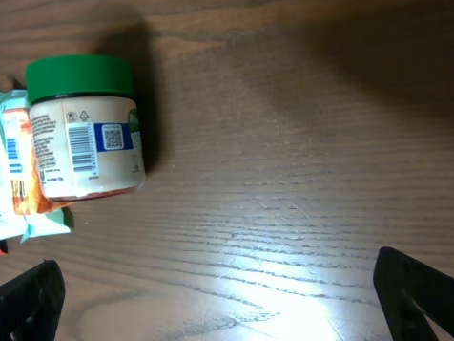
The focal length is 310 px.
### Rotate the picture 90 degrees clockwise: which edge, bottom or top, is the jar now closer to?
top

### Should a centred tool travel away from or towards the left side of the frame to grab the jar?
towards

